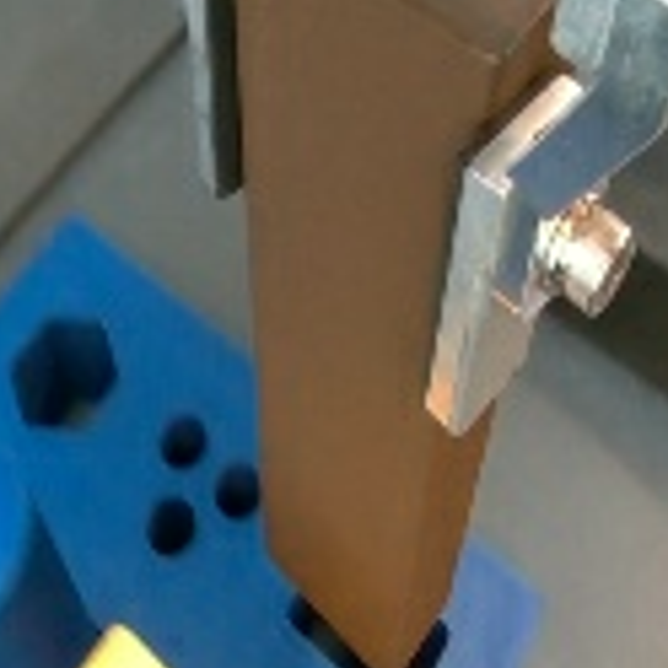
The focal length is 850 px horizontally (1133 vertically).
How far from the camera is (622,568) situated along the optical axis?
0.352 metres

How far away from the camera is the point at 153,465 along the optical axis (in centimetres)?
31.2

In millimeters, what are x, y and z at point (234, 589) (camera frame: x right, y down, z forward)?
(-35, 68, 292)

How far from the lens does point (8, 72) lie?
0.414 metres

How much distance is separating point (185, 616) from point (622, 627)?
0.178 meters

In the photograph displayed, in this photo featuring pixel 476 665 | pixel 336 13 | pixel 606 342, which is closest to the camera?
pixel 336 13

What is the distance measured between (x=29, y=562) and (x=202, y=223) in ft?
0.813

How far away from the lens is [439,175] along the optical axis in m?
0.123

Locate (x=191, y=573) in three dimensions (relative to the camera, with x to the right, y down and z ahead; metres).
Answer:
(-0.051, 0.064, 0.294)

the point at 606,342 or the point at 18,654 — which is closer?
the point at 18,654

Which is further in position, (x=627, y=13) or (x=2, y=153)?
(x=2, y=153)

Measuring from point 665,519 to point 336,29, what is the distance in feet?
0.959

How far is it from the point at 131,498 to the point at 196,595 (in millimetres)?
38

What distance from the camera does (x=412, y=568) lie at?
188mm

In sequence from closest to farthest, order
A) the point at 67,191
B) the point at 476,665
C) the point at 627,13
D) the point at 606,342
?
1. the point at 627,13
2. the point at 476,665
3. the point at 606,342
4. the point at 67,191

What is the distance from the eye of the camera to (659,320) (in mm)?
368

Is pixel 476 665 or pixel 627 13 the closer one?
pixel 627 13

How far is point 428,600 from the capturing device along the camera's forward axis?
21.2 cm

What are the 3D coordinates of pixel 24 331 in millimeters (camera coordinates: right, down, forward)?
(-125, -1, 337)

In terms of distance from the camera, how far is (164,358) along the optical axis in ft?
1.092

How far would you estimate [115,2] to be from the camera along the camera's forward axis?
450 millimetres

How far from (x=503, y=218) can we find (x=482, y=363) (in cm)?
2.9

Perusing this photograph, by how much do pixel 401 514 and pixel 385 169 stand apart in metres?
0.067
